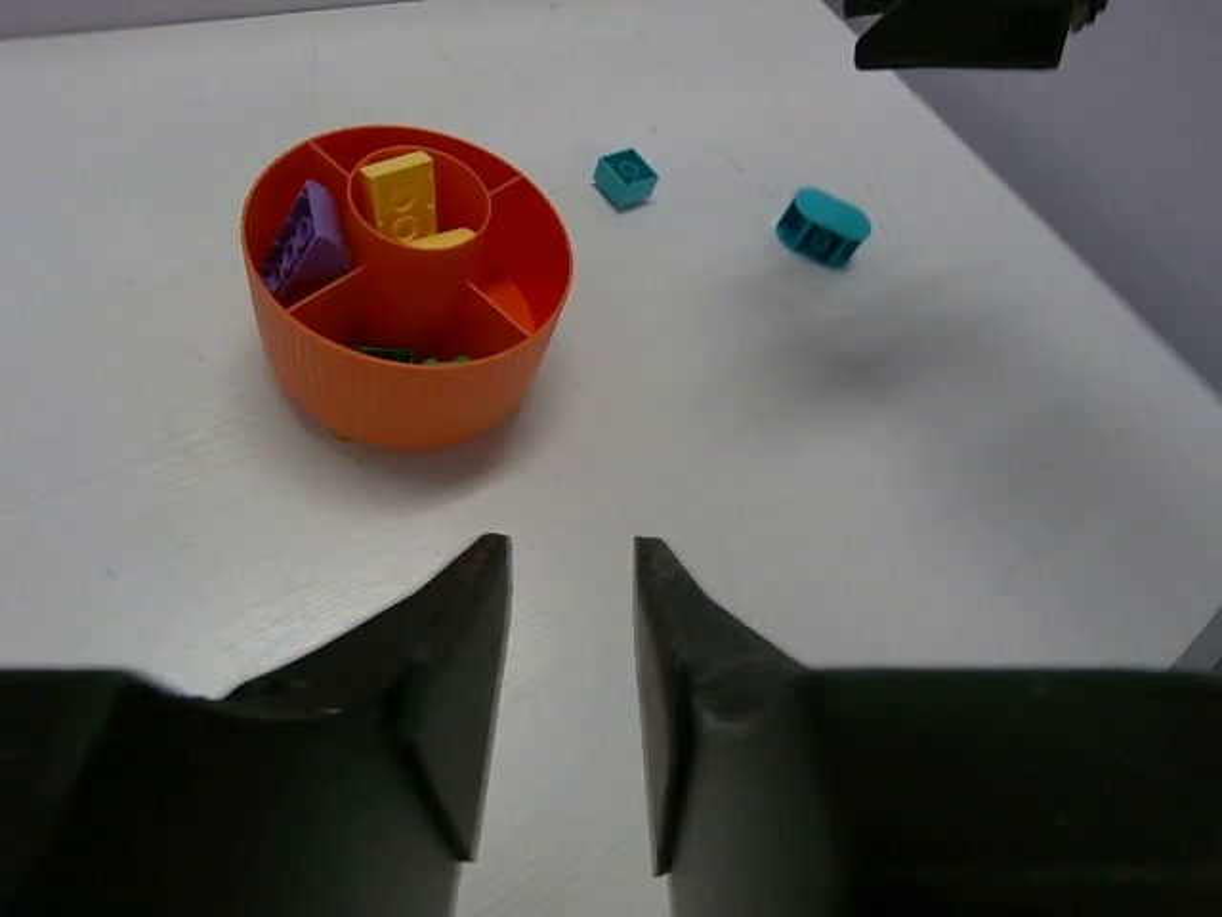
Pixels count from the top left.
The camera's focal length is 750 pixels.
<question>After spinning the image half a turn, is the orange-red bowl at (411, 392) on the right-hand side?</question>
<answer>yes</answer>
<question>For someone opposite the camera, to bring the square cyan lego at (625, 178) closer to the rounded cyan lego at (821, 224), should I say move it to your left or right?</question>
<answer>left</answer>
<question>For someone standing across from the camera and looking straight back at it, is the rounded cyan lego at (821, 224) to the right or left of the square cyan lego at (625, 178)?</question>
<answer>left</answer>
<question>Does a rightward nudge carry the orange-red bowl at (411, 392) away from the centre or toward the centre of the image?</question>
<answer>toward the centre</answer>
